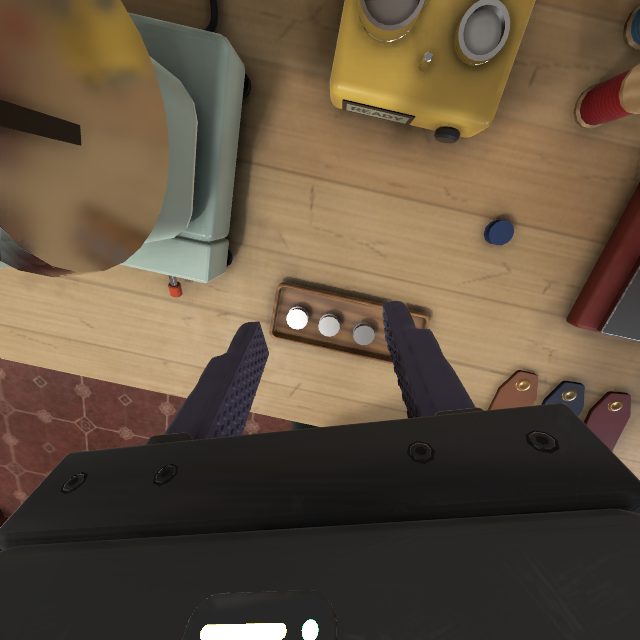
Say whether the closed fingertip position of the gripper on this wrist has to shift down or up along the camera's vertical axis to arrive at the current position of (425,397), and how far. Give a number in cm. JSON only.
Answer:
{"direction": "down", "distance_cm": 1.7}

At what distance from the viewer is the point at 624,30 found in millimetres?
260

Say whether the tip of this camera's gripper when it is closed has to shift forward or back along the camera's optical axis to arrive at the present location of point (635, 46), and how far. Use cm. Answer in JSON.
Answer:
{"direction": "forward", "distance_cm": 10.8}

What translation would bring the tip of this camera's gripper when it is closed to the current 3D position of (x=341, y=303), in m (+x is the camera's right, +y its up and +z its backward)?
(0.024, 0.024, -0.203)

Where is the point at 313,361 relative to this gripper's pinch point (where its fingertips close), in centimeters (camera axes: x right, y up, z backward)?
(-1.0, -4.8, -23.6)

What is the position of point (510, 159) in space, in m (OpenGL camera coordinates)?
(0.187, 0.158, -0.298)

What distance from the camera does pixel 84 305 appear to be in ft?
1.248

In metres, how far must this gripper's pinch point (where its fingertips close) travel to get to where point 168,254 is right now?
0.212

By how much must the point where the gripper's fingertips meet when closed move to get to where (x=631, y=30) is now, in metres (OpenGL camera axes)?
(0.261, 0.248, -0.103)

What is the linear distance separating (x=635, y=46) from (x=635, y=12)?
2.4 centimetres

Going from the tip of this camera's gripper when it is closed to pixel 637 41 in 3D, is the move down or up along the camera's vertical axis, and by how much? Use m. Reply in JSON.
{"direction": "up", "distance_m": 0.240}

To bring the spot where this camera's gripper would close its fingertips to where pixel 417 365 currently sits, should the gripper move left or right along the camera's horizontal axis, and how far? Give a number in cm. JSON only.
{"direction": "right", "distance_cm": 3.0}

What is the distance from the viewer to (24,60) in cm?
8.2

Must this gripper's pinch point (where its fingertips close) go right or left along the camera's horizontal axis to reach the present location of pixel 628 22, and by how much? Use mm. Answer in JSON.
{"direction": "right", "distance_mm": 259}

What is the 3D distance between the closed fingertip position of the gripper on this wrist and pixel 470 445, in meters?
0.103

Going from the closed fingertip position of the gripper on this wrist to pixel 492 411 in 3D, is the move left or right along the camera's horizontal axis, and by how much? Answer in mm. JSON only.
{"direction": "right", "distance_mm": 33}

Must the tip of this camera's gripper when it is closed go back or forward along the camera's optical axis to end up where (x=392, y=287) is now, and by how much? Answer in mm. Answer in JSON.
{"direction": "forward", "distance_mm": 197}

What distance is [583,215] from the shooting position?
0.312 metres
